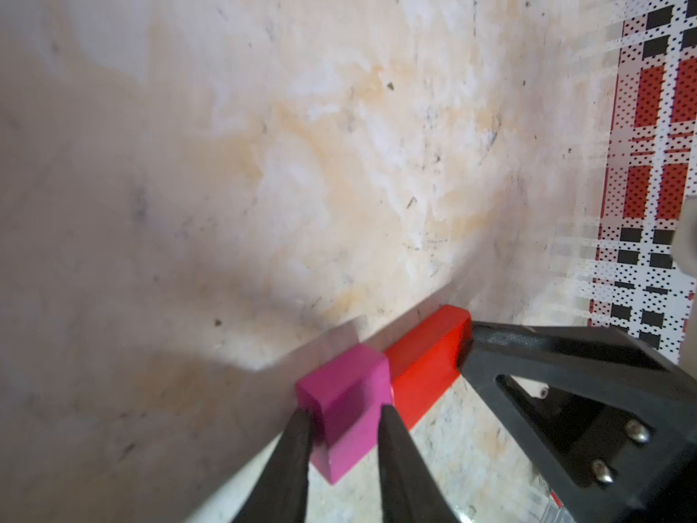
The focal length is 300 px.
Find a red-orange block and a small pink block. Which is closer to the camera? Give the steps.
Red-orange block: pixel (423, 356), depth ≈ 12.7 cm
Small pink block: pixel (343, 393), depth ≈ 9.5 cm
Comparison: 9.5 < 12.7
Answer: small pink block
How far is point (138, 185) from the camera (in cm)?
6.4
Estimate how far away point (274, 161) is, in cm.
8.4
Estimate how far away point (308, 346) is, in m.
0.101
